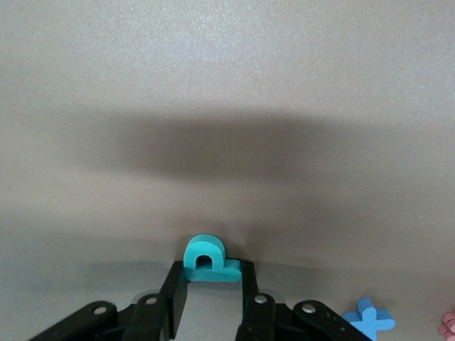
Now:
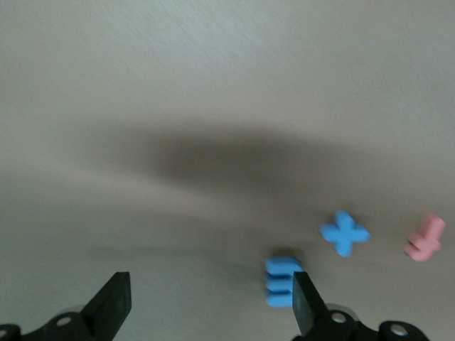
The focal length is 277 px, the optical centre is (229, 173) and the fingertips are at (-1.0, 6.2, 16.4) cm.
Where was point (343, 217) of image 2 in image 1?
[365, 308]
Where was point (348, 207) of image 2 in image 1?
[370, 295]
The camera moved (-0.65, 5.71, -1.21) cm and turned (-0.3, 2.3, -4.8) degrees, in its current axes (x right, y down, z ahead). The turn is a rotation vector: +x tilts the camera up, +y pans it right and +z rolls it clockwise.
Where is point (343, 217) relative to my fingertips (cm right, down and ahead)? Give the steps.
Match in image 1: (365, 308)
Lens distortion: small
Without the rotation = (365, 308) rotated by (0.3, -2.3, 4.8) degrees = (340, 314)
Disparity in y = 314 - 217 = 97 px
Pixels from centre = 314 - 173 = 141 px
Depth = (focal length * move down - pixels from centre * move ahead) / disparity = (277 * 5.71 - 141 * (-1.21)) / 97 = (1581.67 - (-170.61)) / 97 = 1752.28 / 97 = 18.1 cm
Right of the camera = (x - centre x) * depth / focal length = (343 - 229) * 18.1 / 277 = 7.4 cm
Down from the camera = (y - centre y) * depth / focal length = (217 - 173) * 18.1 / 277 = 2.9 cm
From the fingertips = (right, down, depth) - fingertips = (7.4, 2.9, 18.1) - (-1.0, 6.2, 16.4) = (8.4, -3.3, 1.7) cm
Would the fingertips close on that exact spot? no
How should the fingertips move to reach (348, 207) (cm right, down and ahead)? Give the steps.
Match in image 1: (370, 295)
Lens distortion: small
Without the rotation = (370, 295) rotated by (0.3, -2.3, 4.8) degrees = (346, 302)
Disparity in y = 302 - 207 = 95 px
Pixels from centre = 302 - 173 = 129 px
Depth = (focal length * move down - pixels from centre * move ahead) / disparity = (277 * 5.71 - 129 * (-1.21)) / 95 = (1581.67 - (-156.09)) / 95 = 1737.76 / 95 = 18.3 cm
Right of the camera = (x - centre x) * depth / focal length = (348 - 229) * 18.3 / 277 = 7.9 cm
Down from the camera = (y - centre y) * depth / focal length = (207 - 173) * 18.3 / 277 = 2.2 cm
From the fingertips = (right, down, depth) - fingertips = (7.9, 2.2, 18.3) - (-1.0, 6.2, 16.4) = (8.9, -4.0, 1.9) cm
Would the fingertips close on that exact spot? no
